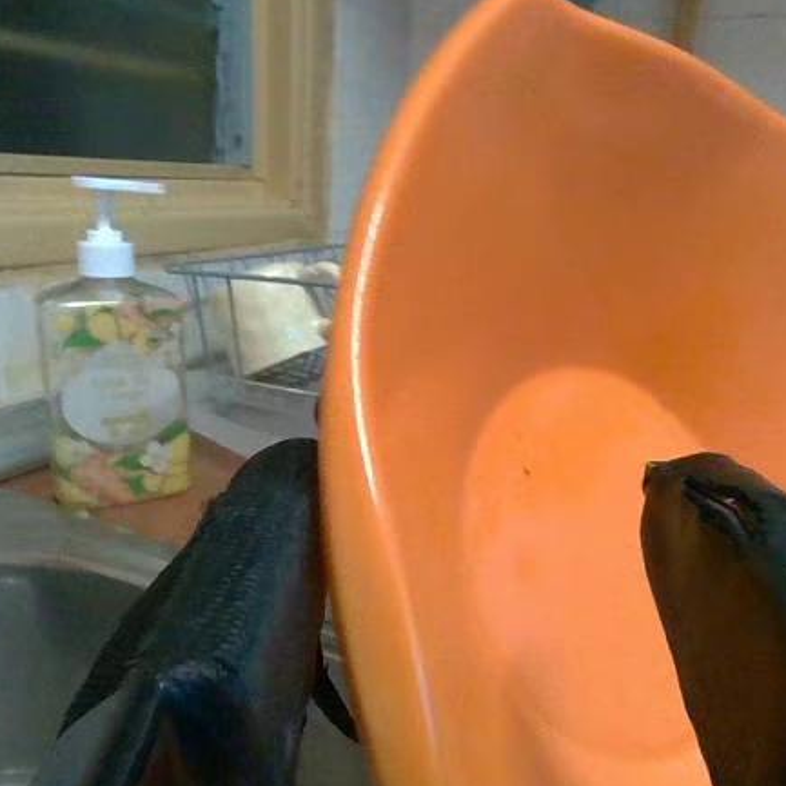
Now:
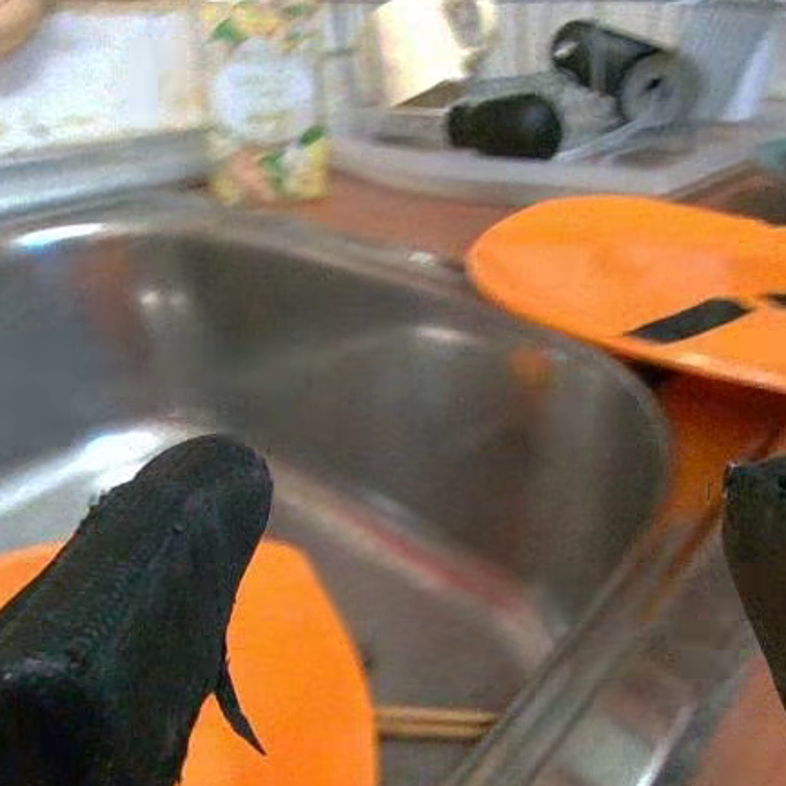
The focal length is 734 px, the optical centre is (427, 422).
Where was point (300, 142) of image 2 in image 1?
[161, 440]
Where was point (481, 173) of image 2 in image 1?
hidden
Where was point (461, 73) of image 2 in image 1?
[318, 342]
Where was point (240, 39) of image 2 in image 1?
[97, 345]
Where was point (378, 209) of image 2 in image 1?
hidden
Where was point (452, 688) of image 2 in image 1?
out of view
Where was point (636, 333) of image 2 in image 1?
hidden
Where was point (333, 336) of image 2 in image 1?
hidden
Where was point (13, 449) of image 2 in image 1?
out of view
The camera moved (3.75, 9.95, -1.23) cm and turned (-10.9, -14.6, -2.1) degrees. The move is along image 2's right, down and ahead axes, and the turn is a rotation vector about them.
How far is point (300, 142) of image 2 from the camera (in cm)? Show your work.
Same point in image 1: (161, 440)
Lens distortion: small
Corrected for the turn = (161, 440) rotated by (10.9, 14.6, 2.1) degrees = (359, 295)
Disparity in y = 295 − 142 = 153 px
Pixels from centre = 295 − 422 = -127 px
Depth = (focal length × move down − pixels from centre × move ahead) / disparity = (734 × 9.95 − (-127) × (-1.23)) / 153 = (7303.3 − 156.21) / 153 = 7147.09 / 153 = 46.7 cm
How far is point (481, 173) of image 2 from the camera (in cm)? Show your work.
Same point in image 1: hidden, so can't triangulate
Depth by eye ≈ 46.9 cm
